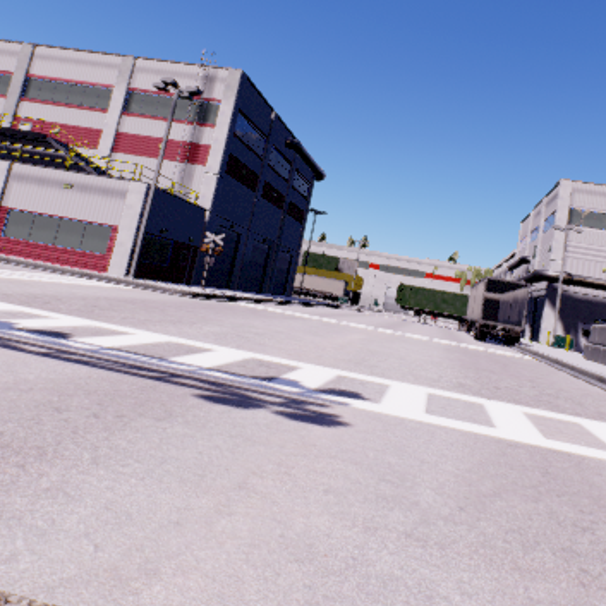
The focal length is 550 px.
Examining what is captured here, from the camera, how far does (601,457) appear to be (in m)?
5.84

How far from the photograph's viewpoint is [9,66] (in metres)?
41.0

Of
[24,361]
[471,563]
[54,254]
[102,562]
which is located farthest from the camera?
[54,254]

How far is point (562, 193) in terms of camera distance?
46.2 metres

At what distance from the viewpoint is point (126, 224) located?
29247 mm

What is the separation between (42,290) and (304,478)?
42.9 ft

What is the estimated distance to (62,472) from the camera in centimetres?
331

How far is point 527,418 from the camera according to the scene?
7637 millimetres

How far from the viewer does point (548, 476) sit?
475 cm

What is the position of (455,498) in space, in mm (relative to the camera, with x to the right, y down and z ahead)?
(1046, 1278, 3828)

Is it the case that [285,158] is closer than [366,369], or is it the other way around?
[366,369]

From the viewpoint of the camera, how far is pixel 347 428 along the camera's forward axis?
17.5ft

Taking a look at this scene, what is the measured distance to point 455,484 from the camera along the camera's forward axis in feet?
13.5

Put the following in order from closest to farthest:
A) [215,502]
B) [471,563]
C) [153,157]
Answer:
[471,563]
[215,502]
[153,157]

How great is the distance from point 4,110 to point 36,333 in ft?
131

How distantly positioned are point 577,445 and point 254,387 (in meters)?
3.75

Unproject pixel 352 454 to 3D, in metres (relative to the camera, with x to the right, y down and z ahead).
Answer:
(0.42, 1.14, 4.52)

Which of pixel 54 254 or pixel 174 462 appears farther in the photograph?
pixel 54 254

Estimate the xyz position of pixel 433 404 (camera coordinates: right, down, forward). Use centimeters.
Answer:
(178, 131, 749)

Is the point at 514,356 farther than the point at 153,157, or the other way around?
the point at 153,157

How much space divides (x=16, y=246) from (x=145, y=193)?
296 inches

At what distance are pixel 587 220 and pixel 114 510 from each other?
51243 mm

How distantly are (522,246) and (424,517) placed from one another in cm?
7032
